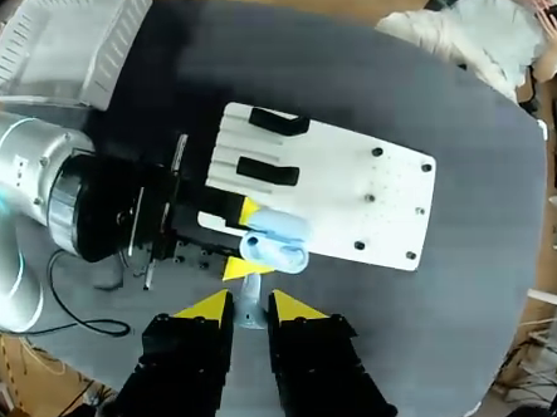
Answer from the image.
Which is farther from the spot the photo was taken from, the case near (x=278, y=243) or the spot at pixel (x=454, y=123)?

That's the spot at pixel (x=454, y=123).

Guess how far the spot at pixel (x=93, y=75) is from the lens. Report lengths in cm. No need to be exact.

That's 24 centimeters.

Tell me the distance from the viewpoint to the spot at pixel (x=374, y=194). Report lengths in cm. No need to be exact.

The spot at pixel (x=374, y=194) sits about 32 centimeters away.

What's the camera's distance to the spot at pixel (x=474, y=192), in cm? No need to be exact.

Its depth is about 34 centimeters.

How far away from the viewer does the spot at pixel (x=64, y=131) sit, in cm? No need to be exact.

That's 17 centimeters.

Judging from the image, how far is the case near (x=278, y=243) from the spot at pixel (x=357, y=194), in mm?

I'd say 173 millimeters.

